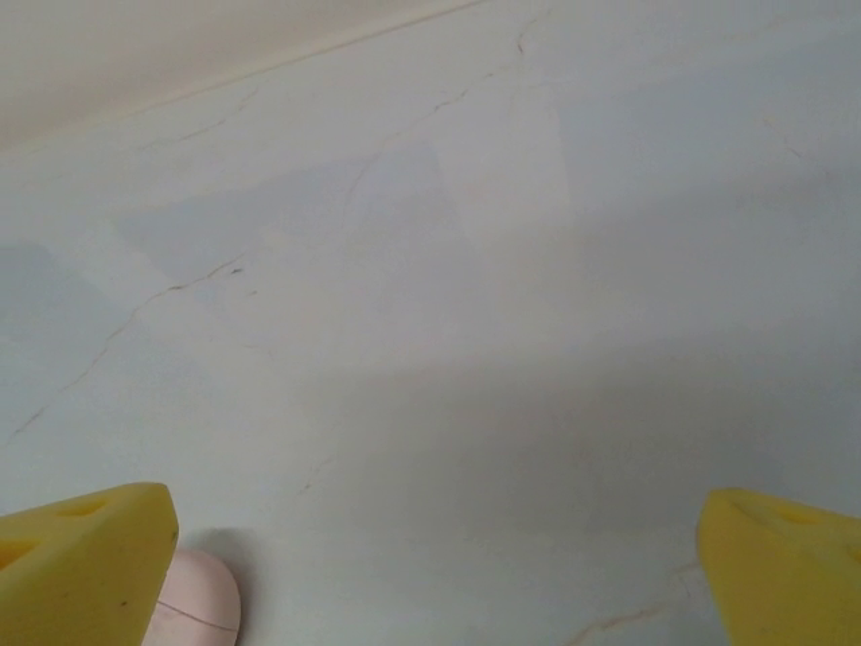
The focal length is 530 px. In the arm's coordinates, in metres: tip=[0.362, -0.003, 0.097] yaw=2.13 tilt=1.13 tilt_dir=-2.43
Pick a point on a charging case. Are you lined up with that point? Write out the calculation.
Charging case: at (197, 607)
Where the gripper would land if lowered vertically: (519, 596)
Error right in the picture ≈ -0.101 m
Error up in the picture ≈ -0.002 m
Picture right, in the arm's axes = (cos(yaw), sin(yaw)) = (cos(2.13), sin(2.13)) = (-0.531, 0.848)
Picture up, in the arm's axes = (-sin(yaw), cos(yaw)) = (-0.848, -0.531)
Move = error right × picture right + error up × picture up = -0.101 × (-0.531, 0.848) + (-0.002) × (-0.848, -0.531) = (0.055, -0.085) m
New position = tip + move = (0.362, -0.003) + (0.055, -0.085) = (0.417, -0.088) m
Length of the move = √(0.055² + (-0.085)²) = 0.101 m
Lined up (within 0.02 m)? 0.101 ≥ 0.02, so no
